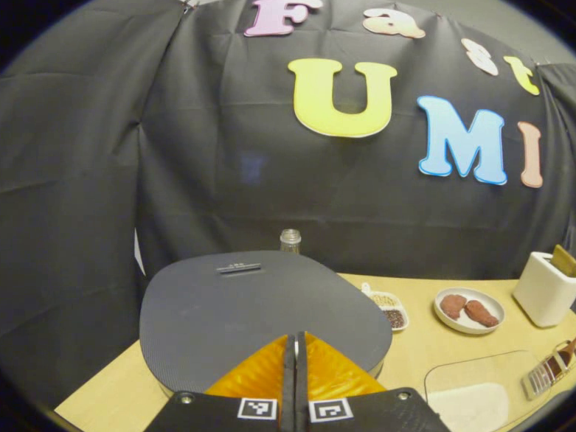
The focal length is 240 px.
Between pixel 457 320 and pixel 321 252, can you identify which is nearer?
pixel 457 320

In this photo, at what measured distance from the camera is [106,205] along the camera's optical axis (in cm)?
63.7

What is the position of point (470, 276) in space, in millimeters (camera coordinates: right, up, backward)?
(703, -261, -681)

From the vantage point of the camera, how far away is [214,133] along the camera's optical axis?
72.4 cm

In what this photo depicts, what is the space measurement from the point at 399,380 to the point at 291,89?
2.940 ft

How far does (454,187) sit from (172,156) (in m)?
0.98

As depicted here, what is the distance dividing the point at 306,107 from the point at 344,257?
22.26 inches

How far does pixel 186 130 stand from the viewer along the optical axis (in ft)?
2.39

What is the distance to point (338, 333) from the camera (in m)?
0.17

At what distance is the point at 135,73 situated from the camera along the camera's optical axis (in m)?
0.60

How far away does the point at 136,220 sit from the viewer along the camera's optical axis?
2.639 feet

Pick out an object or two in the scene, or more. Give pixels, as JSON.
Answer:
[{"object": "small bottle", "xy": [290, 239]}]

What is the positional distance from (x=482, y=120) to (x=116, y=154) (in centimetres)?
130.3

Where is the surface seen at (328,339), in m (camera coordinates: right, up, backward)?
(0.033, -0.116, -0.168)

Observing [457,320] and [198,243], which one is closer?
[457,320]

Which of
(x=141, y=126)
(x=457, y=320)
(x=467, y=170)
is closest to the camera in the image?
(x=457, y=320)

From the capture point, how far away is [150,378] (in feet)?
0.91

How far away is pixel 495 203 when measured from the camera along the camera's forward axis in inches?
23.68
